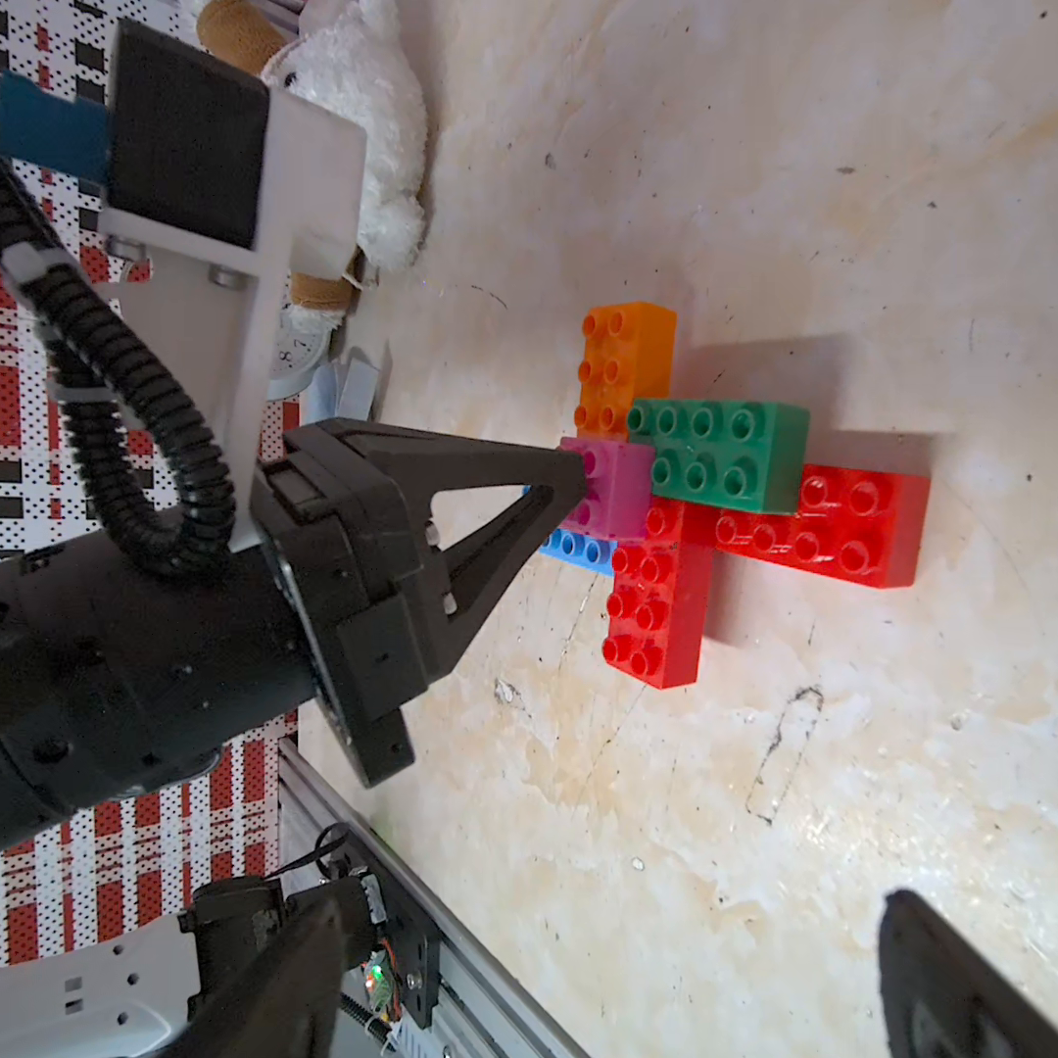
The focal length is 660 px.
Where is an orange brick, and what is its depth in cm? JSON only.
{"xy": [626, 332], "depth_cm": 24.0}
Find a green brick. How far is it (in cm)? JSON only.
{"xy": [731, 447], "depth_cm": 20.7}
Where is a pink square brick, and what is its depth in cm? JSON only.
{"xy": [613, 508], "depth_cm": 22.6}
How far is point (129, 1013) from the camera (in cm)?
37.4
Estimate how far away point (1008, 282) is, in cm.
18.1
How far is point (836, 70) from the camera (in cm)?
21.9
